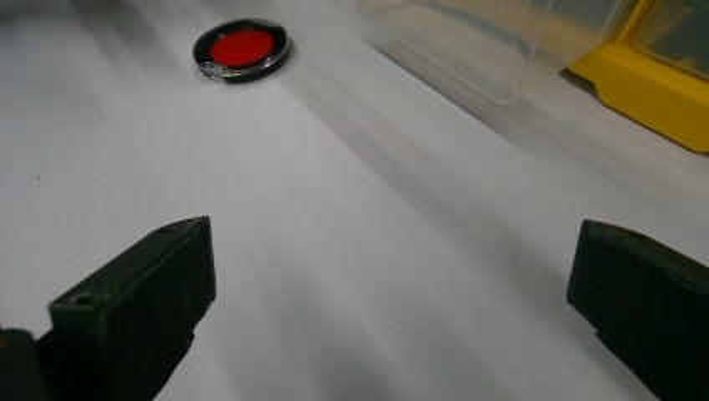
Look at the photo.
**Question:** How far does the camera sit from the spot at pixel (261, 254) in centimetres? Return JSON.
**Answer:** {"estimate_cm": 15.4}

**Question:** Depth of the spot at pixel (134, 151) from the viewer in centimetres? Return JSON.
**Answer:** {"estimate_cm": 19.2}

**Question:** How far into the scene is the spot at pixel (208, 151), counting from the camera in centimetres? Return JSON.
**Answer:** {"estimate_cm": 18.9}

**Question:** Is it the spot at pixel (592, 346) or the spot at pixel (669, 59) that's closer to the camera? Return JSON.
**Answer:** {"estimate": "spot at pixel (592, 346)"}

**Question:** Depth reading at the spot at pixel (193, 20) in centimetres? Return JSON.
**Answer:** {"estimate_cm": 26.2}

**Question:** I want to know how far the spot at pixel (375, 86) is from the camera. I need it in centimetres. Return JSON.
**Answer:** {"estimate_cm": 21.0}

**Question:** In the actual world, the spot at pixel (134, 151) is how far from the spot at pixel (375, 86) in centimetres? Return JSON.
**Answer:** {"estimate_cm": 13.7}

